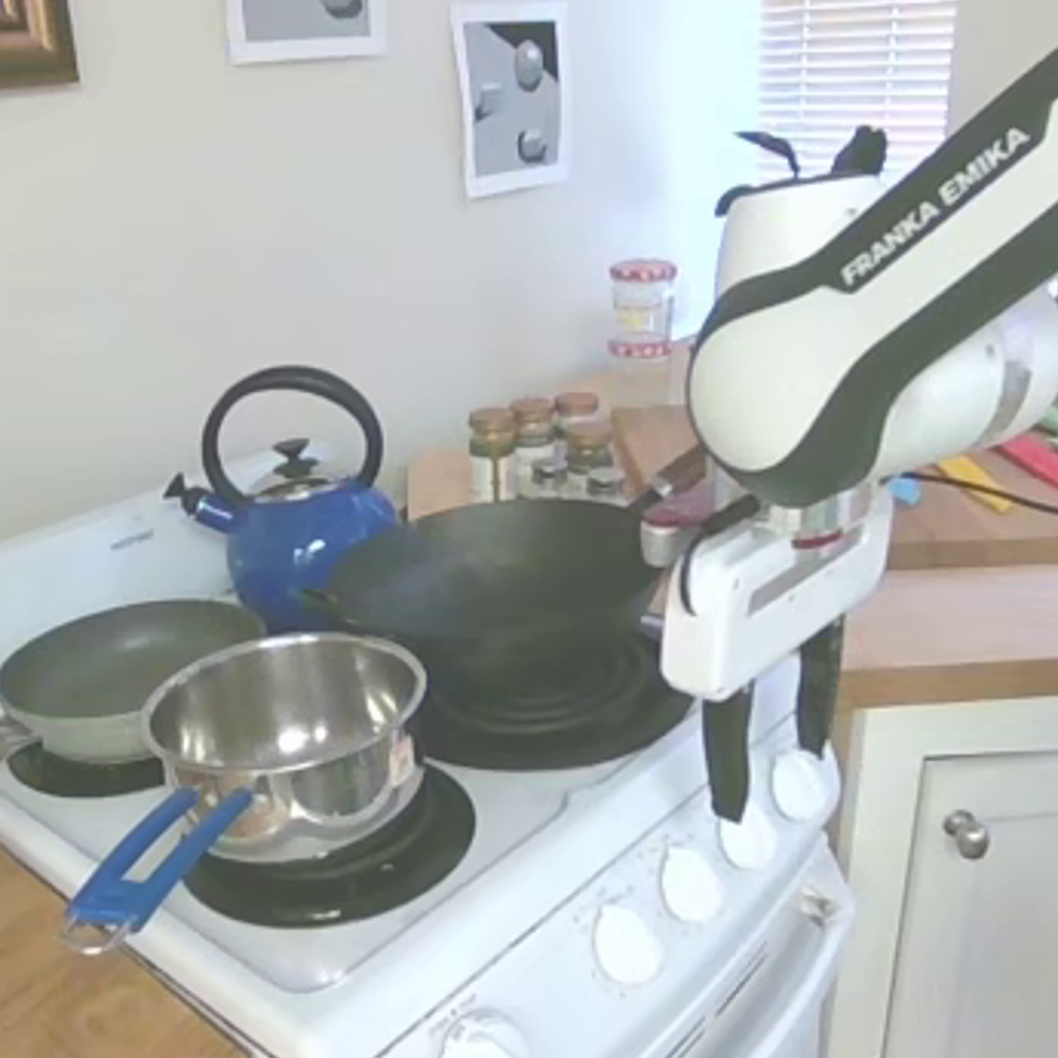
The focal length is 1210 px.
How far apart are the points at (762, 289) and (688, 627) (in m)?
0.192
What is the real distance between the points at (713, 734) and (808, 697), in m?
0.097
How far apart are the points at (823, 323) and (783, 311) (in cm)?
1.9
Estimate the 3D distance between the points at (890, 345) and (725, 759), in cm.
30.6
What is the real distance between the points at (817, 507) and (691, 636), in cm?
9.5
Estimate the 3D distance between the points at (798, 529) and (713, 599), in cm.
6.6
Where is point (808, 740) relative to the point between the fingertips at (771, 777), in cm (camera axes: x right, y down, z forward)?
3.0, -1.9, 2.2
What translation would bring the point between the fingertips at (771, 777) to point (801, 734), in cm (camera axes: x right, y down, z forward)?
2.7, -2.2, 2.4
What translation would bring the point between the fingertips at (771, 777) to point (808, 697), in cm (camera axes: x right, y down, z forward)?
2.7, -4.7, 1.3
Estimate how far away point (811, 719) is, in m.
0.749
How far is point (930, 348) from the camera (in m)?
0.448
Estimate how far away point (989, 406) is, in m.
0.524
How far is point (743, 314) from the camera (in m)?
0.506
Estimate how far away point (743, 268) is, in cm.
60.7
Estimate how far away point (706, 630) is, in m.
0.616
